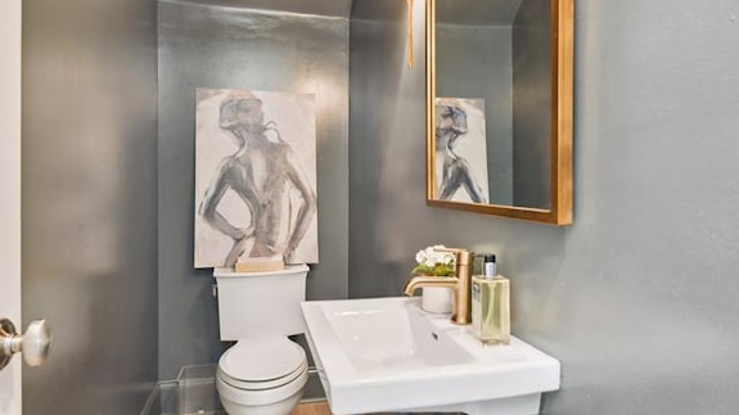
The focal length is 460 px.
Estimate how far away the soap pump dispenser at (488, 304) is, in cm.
101.6
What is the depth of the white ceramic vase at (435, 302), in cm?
128.1
